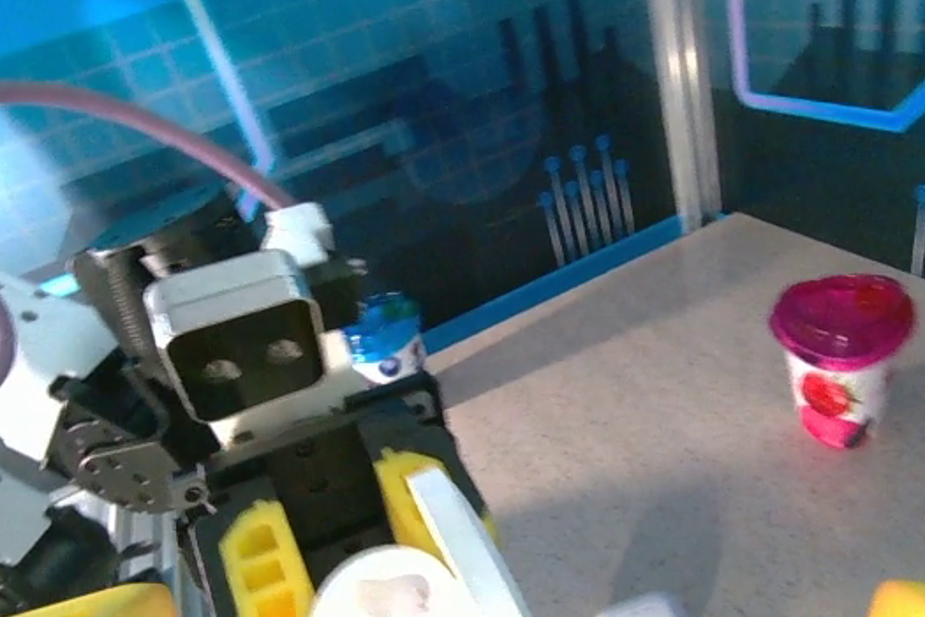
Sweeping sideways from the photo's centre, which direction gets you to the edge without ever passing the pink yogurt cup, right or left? left
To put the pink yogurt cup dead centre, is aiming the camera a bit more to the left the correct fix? no
